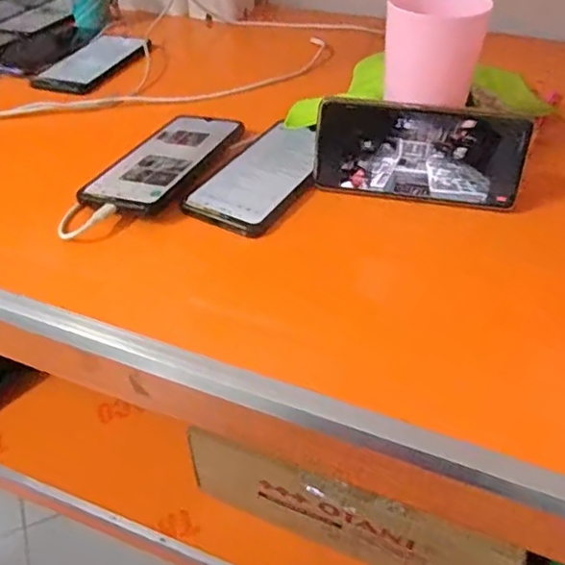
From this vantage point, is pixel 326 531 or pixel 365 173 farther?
pixel 326 531

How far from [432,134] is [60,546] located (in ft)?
3.59

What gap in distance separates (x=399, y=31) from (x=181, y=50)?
1.709ft

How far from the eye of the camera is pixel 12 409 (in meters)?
1.19

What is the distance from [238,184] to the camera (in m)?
0.54

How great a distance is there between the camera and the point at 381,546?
0.90 meters

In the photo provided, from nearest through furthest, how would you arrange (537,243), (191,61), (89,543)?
1. (537,243)
2. (191,61)
3. (89,543)

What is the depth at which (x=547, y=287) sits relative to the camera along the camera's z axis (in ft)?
1.54

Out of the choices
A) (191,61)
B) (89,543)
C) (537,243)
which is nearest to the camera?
(537,243)

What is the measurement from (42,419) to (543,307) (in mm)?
1031

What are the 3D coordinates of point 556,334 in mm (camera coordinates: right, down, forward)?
(212, 40, 461)

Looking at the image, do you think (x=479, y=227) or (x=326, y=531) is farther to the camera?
(x=326, y=531)

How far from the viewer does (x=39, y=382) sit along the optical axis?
1.21m

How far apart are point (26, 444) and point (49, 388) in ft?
0.38

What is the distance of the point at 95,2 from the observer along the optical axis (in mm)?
845

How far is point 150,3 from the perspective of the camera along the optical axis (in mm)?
913

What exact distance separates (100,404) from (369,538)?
593mm

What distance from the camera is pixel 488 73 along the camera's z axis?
2.125 ft

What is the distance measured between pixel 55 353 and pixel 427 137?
0.41 m

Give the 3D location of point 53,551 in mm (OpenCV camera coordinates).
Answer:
(-448, 525, 1169)

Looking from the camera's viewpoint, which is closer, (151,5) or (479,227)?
(479,227)

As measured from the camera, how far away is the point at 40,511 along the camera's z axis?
122.6cm

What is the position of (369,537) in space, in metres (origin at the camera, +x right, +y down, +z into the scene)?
(0.131, 0.385, 0.901)
